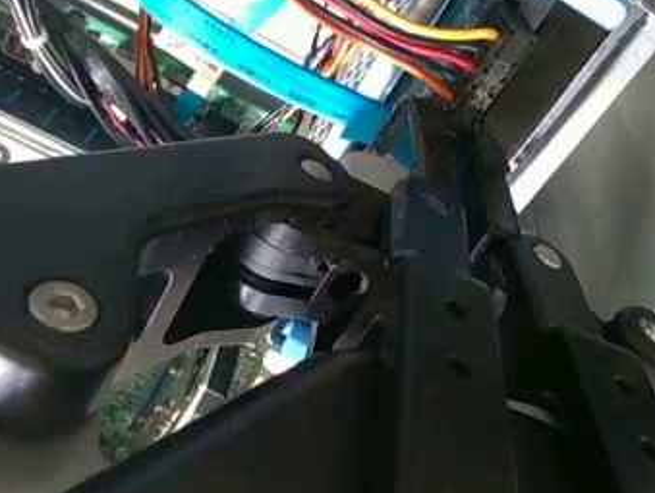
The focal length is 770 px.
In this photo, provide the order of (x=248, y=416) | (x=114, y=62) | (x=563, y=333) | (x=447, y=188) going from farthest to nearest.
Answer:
(x=114, y=62) > (x=447, y=188) > (x=563, y=333) > (x=248, y=416)

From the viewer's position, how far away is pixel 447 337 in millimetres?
86

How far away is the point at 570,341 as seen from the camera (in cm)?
9.6

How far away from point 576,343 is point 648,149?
0.166 m

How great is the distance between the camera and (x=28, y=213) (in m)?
0.080

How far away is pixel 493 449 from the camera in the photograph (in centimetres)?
7.3

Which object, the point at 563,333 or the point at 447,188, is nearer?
the point at 563,333

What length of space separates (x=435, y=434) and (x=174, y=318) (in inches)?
1.70

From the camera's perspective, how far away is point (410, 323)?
8.5 cm

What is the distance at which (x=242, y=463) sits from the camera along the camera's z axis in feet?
0.229

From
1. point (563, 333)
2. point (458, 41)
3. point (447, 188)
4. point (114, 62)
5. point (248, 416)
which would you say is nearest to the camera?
point (248, 416)

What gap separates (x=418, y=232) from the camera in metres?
0.109

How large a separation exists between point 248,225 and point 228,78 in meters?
0.224

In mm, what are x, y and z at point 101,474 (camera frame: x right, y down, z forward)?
(-18, 19, 65)

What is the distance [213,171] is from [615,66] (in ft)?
0.288

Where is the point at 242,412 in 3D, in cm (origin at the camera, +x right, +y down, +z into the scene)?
(-0.8, 1.6, 7.5)

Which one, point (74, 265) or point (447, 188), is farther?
point (447, 188)

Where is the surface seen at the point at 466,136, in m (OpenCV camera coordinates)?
(0.028, -0.022, 0.151)

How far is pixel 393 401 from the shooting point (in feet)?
0.250

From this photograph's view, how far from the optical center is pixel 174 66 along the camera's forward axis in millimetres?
261

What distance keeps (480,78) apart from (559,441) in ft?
0.271

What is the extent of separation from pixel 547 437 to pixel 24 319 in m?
0.057

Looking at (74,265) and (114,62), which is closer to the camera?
(74,265)
